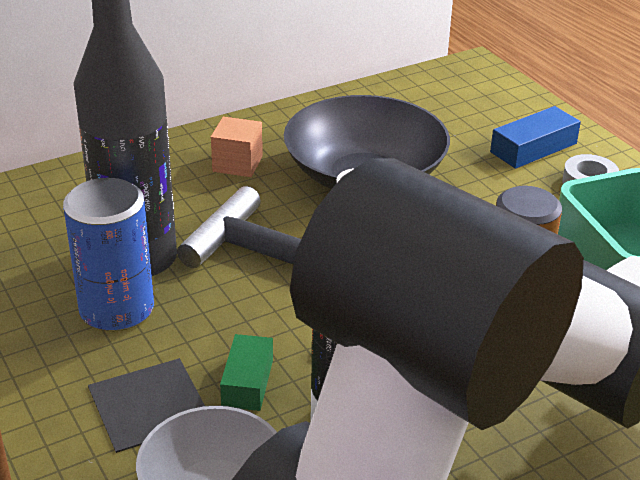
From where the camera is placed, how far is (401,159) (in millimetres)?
1185

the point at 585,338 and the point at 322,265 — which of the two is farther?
the point at 585,338

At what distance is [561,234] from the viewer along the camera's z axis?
105.1 cm

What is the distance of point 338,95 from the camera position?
4.283 feet

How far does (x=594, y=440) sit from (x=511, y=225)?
0.443 m

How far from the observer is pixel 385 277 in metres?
0.478

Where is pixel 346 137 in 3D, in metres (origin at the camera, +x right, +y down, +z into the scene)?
(0.029, -0.112, 1.206)

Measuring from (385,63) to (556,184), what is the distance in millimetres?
387

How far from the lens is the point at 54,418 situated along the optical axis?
87.7 centimetres

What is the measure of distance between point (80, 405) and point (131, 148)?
21.9 centimetres

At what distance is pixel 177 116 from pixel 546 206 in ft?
1.929

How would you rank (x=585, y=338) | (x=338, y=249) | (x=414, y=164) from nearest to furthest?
1. (x=338, y=249)
2. (x=585, y=338)
3. (x=414, y=164)

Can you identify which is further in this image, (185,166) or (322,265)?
(185,166)

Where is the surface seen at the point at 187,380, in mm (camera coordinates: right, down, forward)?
(-109, 116, 911)

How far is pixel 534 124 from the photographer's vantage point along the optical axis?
47.23 inches

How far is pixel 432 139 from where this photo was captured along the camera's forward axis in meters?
1.171

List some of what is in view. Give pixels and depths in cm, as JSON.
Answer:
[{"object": "bowl", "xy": [363, 135], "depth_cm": 120.9}, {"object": "can", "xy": [109, 253], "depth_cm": 90.7}]

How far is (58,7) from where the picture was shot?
118.9cm
